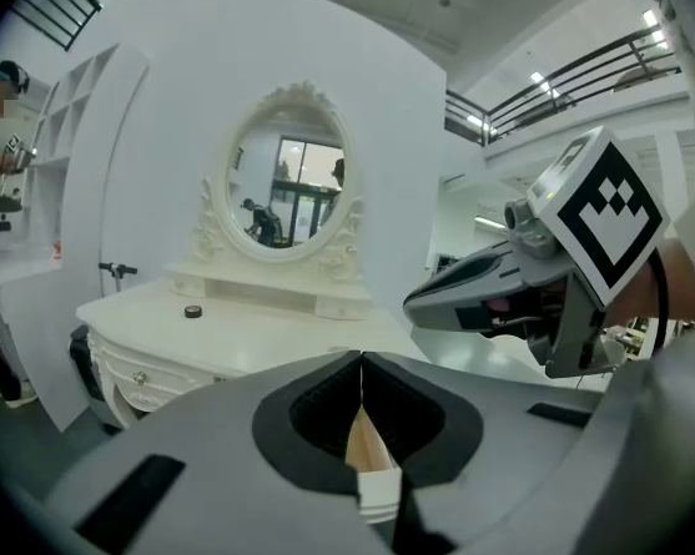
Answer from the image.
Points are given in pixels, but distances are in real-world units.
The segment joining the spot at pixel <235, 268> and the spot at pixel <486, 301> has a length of 755 mm.
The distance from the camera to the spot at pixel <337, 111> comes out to 558 mm.
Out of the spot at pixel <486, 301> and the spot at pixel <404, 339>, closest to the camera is the spot at pixel <486, 301>.
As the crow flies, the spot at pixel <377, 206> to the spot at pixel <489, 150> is 3064 mm.
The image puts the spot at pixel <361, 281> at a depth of 730 mm.
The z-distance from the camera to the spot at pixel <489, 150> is 2104 mm.
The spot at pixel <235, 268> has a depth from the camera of 657 mm.
